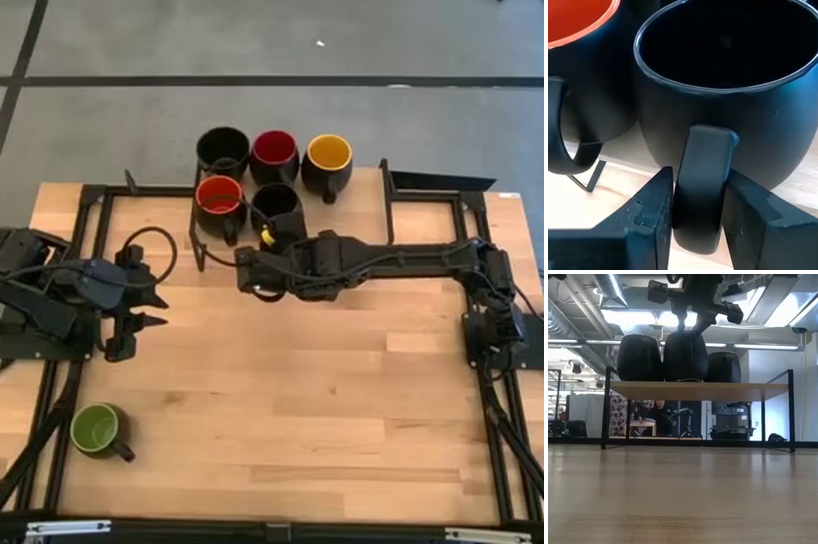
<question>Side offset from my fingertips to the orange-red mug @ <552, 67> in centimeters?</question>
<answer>Estimate: 7.1cm to the left.</answer>
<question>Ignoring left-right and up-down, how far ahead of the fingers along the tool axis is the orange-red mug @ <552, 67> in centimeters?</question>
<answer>It's 3.1cm.</answer>
